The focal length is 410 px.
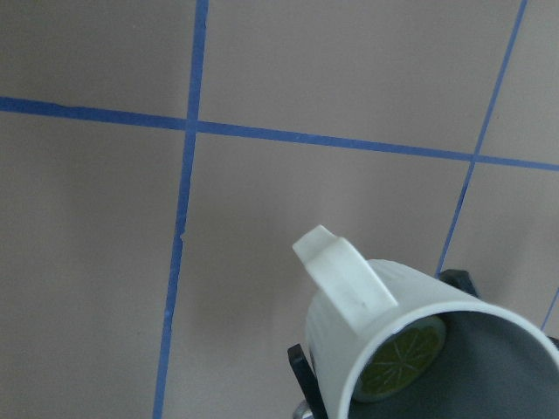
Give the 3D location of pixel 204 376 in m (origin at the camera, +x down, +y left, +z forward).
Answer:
(0.183, 0.083, 0.451)

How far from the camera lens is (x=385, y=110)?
444 millimetres

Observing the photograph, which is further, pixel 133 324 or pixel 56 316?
pixel 133 324

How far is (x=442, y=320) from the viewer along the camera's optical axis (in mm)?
177

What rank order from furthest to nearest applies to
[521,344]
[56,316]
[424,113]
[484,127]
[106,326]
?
1. [484,127]
2. [424,113]
3. [106,326]
4. [56,316]
5. [521,344]

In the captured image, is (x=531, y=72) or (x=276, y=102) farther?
(x=531, y=72)

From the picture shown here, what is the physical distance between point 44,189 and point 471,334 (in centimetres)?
30.5

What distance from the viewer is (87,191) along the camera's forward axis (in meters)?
0.327

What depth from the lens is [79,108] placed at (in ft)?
0.999

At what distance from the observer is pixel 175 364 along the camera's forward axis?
1.401ft

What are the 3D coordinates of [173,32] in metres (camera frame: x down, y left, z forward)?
(-0.140, 0.083, 0.317)

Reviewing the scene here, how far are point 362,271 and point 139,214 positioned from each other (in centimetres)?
26.1

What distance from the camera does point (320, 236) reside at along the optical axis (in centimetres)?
17.3

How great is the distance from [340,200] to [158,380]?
0.895 ft

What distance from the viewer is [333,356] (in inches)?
5.79

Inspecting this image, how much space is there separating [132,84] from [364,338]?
10.68 inches

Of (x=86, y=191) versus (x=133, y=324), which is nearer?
(x=86, y=191)

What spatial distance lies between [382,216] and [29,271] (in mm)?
372

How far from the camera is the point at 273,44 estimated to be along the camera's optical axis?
0.359 metres

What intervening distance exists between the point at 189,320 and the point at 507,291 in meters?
0.575

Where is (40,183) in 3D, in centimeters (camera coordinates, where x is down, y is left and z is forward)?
(-2.1, 18.2, 30.9)

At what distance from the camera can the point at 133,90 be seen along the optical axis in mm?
318

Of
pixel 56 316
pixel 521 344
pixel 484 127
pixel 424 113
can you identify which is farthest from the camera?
pixel 484 127
